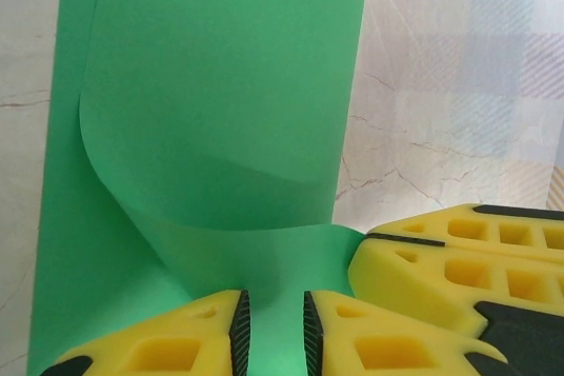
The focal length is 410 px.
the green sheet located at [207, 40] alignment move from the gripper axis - Left by 17 millimetres and up by 53 millimetres
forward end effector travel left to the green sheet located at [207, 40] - 36 millimetres
